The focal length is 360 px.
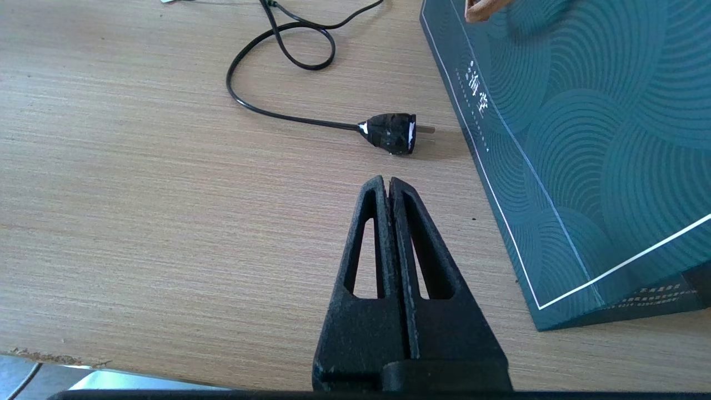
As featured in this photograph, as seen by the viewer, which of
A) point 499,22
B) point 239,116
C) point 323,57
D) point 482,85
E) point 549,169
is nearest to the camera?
point 549,169

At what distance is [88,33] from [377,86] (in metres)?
0.28

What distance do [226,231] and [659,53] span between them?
24.4 centimetres

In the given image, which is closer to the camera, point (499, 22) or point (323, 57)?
point (499, 22)

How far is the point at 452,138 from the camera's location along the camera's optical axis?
298 millimetres

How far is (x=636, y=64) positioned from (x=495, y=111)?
0.11 meters

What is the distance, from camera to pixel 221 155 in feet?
0.91

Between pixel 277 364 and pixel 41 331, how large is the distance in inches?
5.62

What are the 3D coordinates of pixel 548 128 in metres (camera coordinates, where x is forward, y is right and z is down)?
(0.193, 0.104, -0.040)

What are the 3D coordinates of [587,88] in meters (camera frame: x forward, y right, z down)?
(0.163, 0.106, -0.052)

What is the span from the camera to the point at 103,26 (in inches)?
13.69

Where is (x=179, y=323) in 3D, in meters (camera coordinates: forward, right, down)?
(0.215, -0.108, 0.074)

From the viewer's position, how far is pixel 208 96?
0.31 metres

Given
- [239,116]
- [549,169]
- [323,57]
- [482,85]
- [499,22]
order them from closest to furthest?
[549,169], [499,22], [482,85], [239,116], [323,57]

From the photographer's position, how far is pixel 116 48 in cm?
33.3

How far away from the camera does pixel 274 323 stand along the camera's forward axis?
21.7cm

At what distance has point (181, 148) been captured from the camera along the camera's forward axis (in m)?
0.28

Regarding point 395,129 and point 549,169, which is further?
point 395,129

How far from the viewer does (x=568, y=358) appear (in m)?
0.22

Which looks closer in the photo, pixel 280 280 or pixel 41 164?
pixel 280 280

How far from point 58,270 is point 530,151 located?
1.003ft

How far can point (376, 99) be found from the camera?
31.4 centimetres

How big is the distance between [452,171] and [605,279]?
0.448 feet
